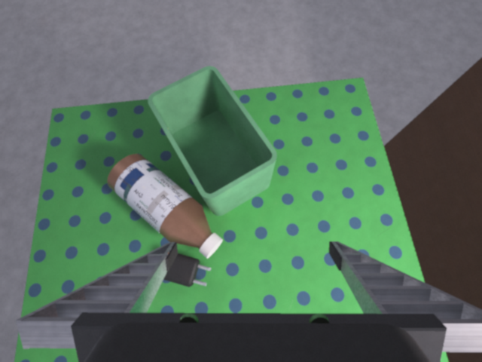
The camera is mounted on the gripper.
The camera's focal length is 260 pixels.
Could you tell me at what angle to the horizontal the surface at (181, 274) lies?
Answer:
0 degrees
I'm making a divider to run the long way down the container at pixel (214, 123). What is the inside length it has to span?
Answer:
14.8 cm
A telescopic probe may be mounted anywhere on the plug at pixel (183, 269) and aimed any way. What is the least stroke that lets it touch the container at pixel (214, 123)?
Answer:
6.4 cm
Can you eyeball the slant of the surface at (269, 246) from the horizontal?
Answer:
0 degrees
